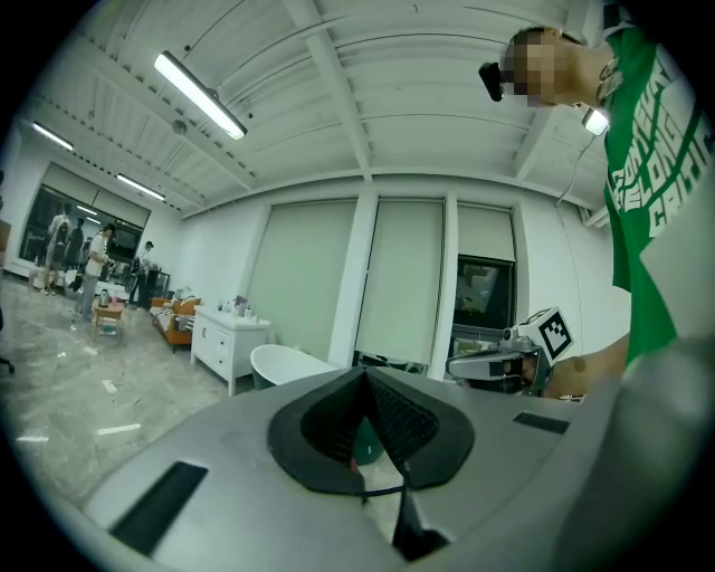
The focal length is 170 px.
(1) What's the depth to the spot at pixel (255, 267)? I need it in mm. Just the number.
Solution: 2349
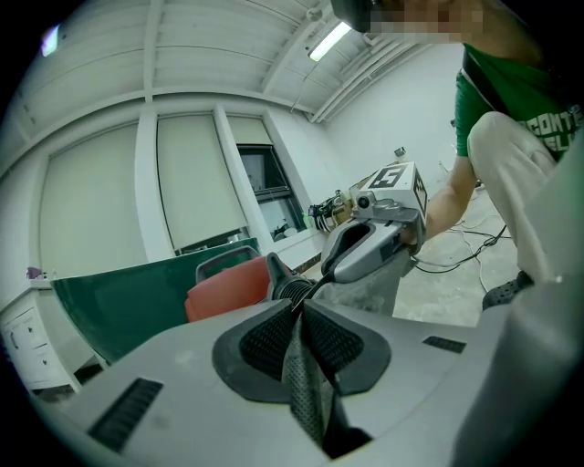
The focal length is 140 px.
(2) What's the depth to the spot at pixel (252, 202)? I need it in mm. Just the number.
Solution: 1394
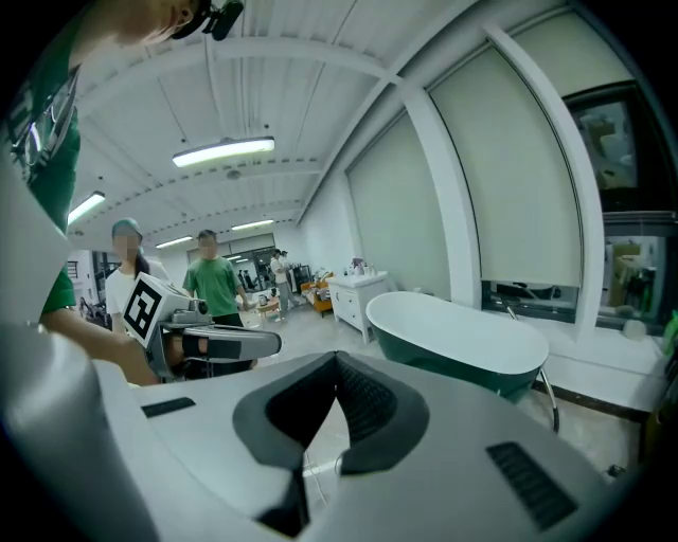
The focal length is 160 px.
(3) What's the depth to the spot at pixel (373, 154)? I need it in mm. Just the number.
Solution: 1846
